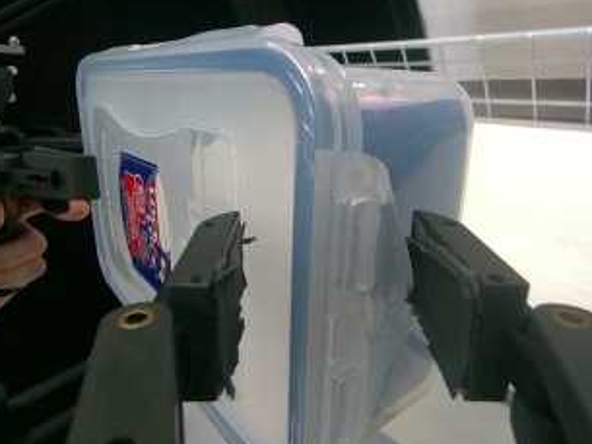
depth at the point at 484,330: 0.072 metres
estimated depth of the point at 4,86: 0.264 metres
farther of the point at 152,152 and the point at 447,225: the point at 152,152
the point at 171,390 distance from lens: 0.051 metres
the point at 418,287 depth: 0.096 metres
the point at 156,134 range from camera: 0.181 metres
